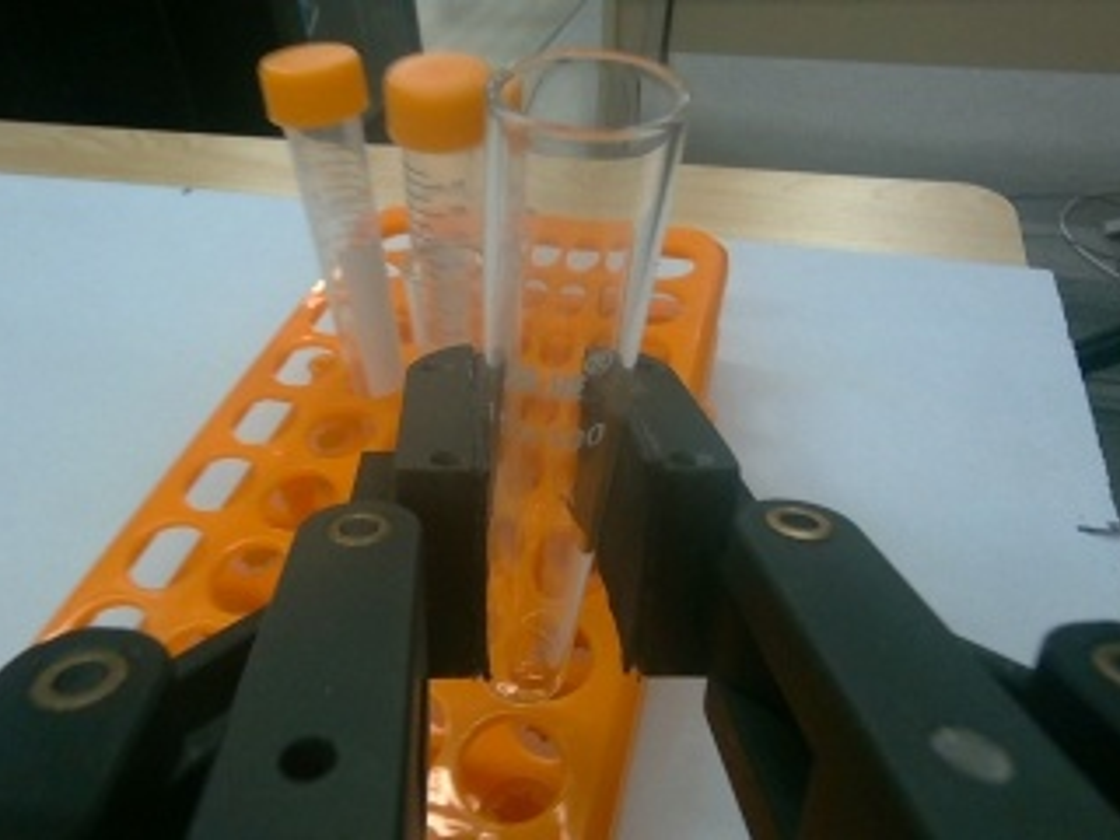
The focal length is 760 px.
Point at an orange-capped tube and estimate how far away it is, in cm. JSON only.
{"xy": [313, 75], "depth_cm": 15.5}
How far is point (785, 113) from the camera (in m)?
1.569
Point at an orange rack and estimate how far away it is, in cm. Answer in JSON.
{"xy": [526, 761], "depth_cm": 13.3}
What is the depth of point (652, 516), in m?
0.076
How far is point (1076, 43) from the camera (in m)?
1.148
